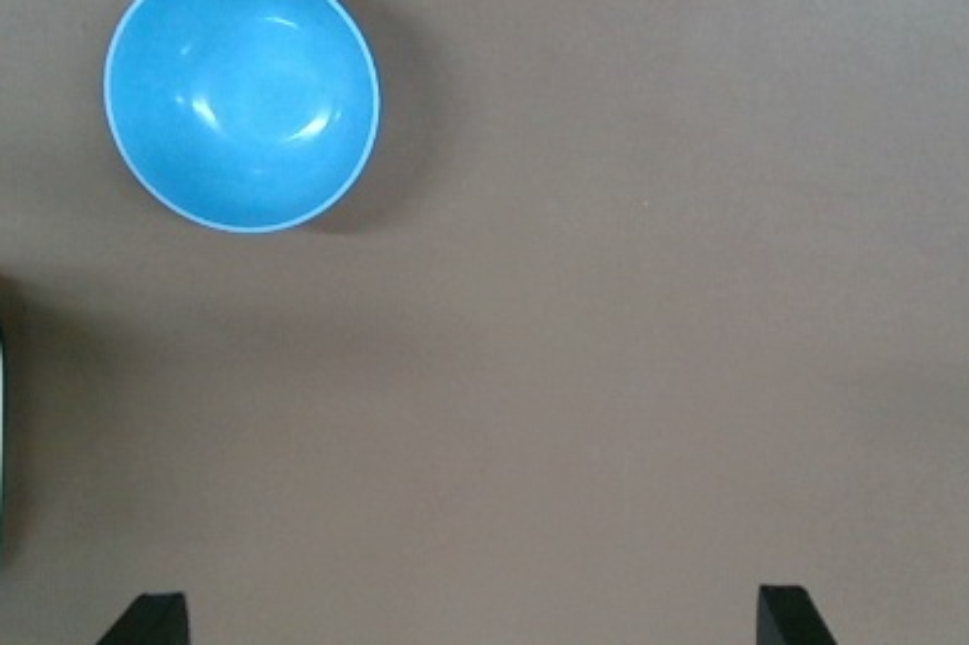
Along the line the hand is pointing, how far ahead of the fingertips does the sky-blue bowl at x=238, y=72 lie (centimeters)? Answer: approximately 35.8cm
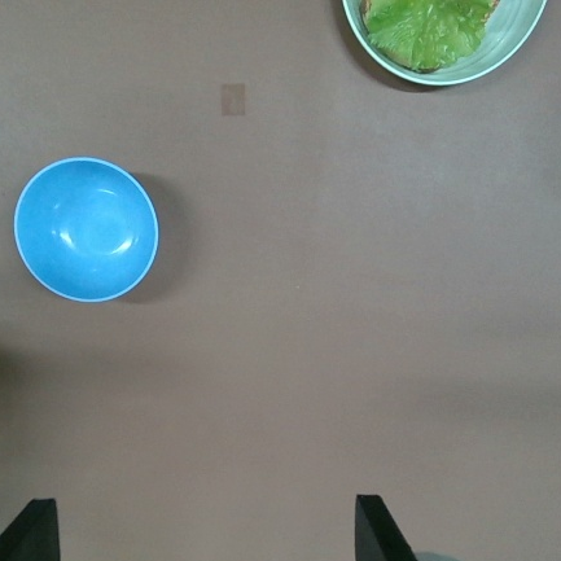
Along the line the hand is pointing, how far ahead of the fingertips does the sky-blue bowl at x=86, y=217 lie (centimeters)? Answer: approximately 35.9cm
